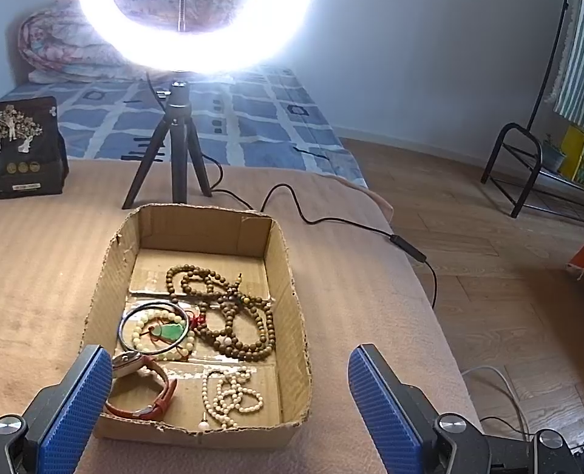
100 cm: is the point at (337, 32) farther than that from the camera? (Y/N) Y
How far is the red-brown strap at (141, 387) from the green pendant at (169, 333)? About 6.7 cm, straight-line.
Which is closer to where the photo was taken from, the red-brown strap at (141, 387) or the cardboard box at (292, 307)? The red-brown strap is closer.
Compare the point at (359, 58) with the small black tripod at (178, 150): which one is closer to the camera? Going with the small black tripod at (178, 150).
Check: the green pendant at (169, 333) nearer than 50 cm to camera? (Y/N) Y
Please compute the straight-line distance between the cardboard box at (292, 307) and the point at (253, 156). roughly 45.0 cm
From where this photo was taken, how far away is the point at (292, 55)? It's about 156.1 cm away.
